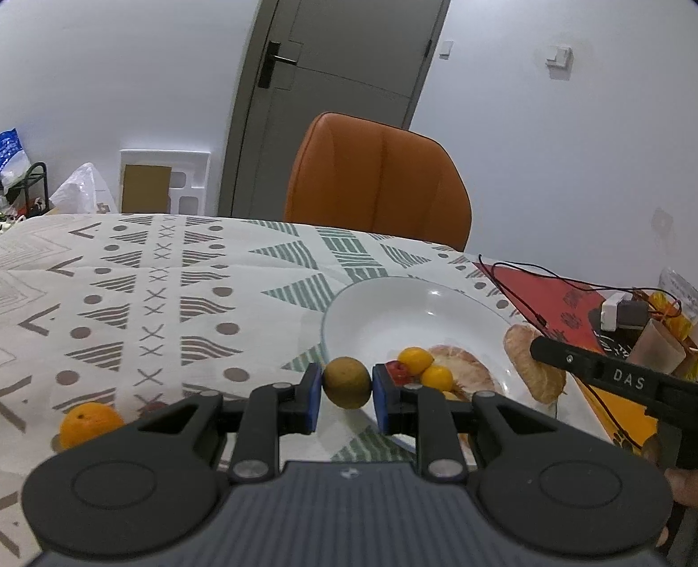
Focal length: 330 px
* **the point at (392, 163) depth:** 29.0 inches
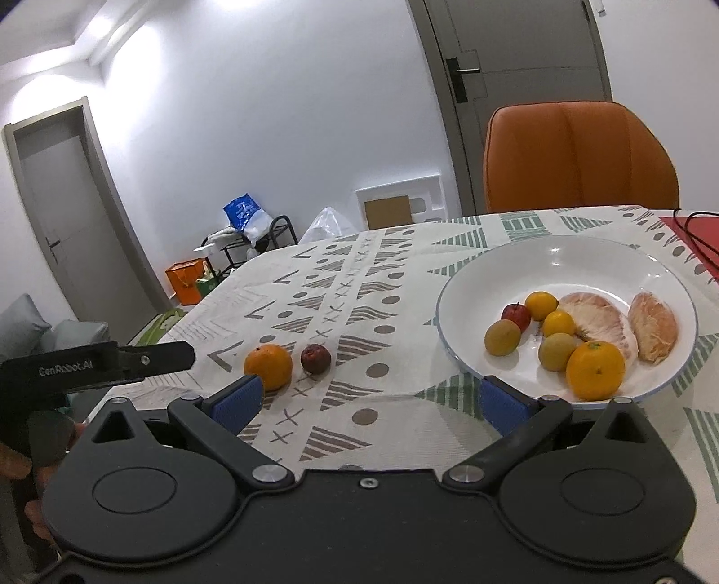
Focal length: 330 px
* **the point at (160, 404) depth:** 11.5 inches
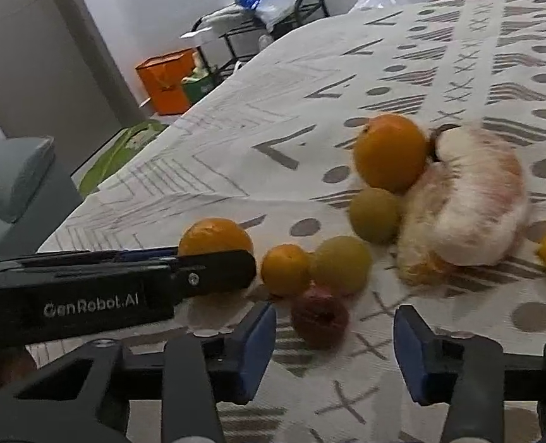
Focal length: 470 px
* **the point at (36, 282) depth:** 5.4 inches
